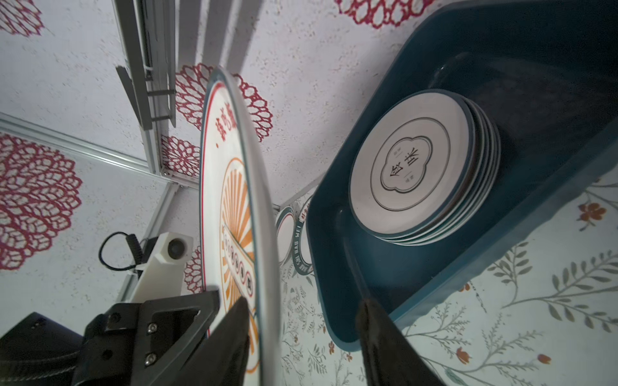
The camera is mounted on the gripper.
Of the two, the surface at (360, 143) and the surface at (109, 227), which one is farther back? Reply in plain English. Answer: Of the surface at (360, 143) and the surface at (109, 227), the more distant from the viewpoint is the surface at (109, 227).
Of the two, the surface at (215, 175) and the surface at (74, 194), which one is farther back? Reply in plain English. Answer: Of the surface at (215, 175) and the surface at (74, 194), the more distant from the viewpoint is the surface at (74, 194).
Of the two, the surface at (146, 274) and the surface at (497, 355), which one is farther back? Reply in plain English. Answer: Of the surface at (146, 274) and the surface at (497, 355), the more distant from the viewpoint is the surface at (146, 274).
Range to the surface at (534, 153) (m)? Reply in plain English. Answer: The scene depth at the surface at (534, 153) is 0.194 metres.
